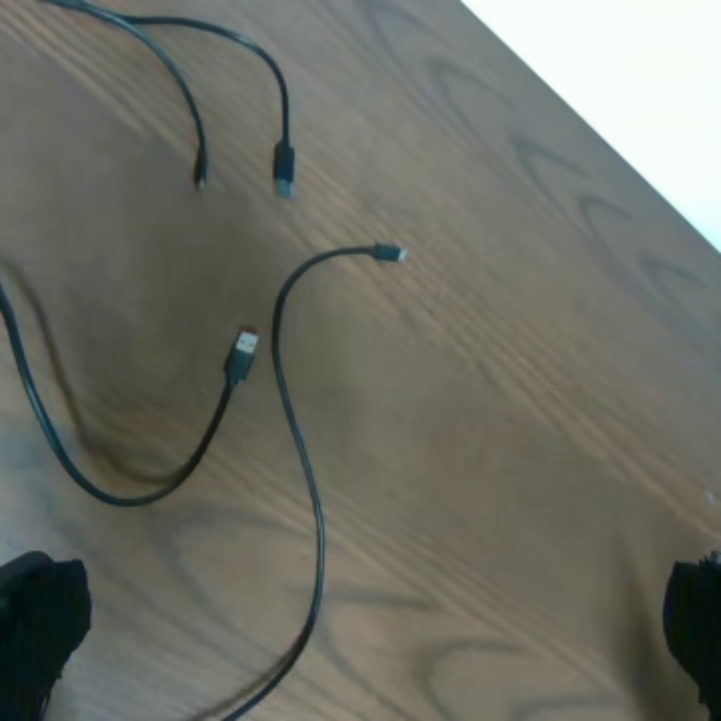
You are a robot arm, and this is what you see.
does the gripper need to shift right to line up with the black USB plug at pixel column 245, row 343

no

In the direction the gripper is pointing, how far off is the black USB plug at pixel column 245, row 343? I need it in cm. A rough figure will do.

~32 cm

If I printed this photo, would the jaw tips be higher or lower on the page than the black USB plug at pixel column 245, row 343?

lower

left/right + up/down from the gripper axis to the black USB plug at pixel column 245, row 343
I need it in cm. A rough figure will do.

left 9 cm; down 11 cm

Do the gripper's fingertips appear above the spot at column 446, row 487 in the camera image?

no

